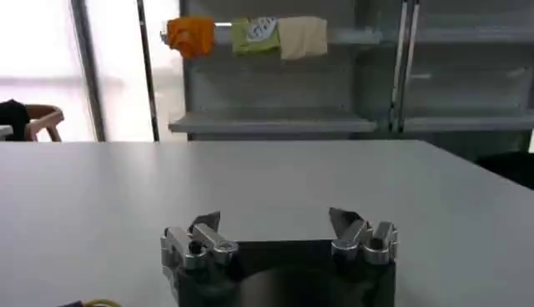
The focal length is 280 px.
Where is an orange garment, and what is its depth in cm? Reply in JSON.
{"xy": [192, 34], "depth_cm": 108.0}
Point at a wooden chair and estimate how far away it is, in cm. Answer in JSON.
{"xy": [37, 123], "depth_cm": 134.8}
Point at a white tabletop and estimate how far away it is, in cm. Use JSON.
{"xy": [267, 180], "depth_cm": 42.7}
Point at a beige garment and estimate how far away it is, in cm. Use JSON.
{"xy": [303, 36], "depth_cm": 109.0}
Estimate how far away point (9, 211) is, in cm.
33.8
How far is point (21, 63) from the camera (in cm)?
175.8
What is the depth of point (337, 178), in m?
0.438
